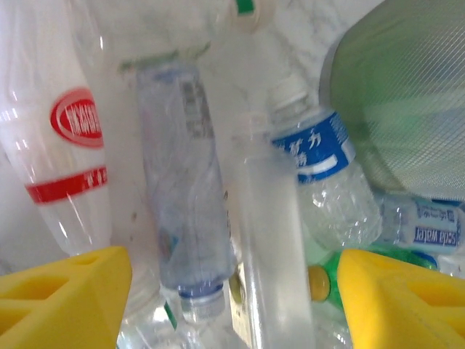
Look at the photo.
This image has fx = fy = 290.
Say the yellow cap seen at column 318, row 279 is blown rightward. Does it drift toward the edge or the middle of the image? The edge.
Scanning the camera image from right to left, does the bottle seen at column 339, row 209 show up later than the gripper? No.
